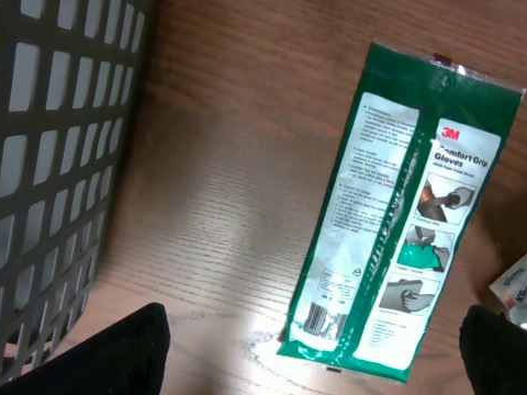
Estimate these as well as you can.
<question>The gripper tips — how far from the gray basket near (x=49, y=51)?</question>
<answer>roughly 153 mm</answer>
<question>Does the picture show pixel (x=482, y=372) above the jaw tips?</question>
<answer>no</answer>
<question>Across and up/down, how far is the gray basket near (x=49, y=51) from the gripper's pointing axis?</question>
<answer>109 mm left, then 62 mm up</answer>
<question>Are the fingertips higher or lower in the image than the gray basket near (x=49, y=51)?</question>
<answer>lower</answer>
